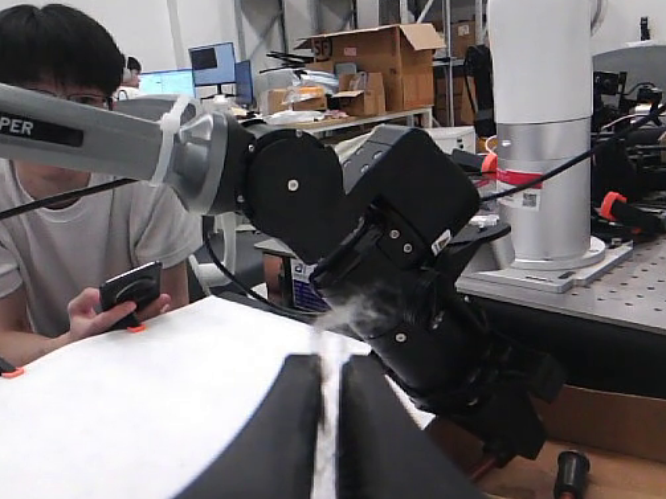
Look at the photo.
Prompt: What's the z-distance of the spot at pixel x=175, y=463 from the camera, in cm?
Response: 50.4 cm.

Prompt: What's the z-distance of the spot at pixel x=118, y=11 from the camera, in cm?
Response: 362.9 cm.

Prompt: What's the z-distance of the spot at pixel x=144, y=372 from the camera, in cm?
Response: 66.1 cm.

Prompt: What's the z-distance of the spot at pixel x=114, y=219 from the camera, in cm?
Response: 102.1 cm.

Prompt: What's the z-distance of the spot at pixel x=303, y=15 from the camera, in cm?
Response: 443.6 cm.

Prompt: What's the z-distance of the spot at pixel x=258, y=21 from the camera, in cm?
Response: 422.2 cm.

Prompt: please estimate depth for the spot at pixel x=429, y=408
[cm]
Response: 40.6 cm.

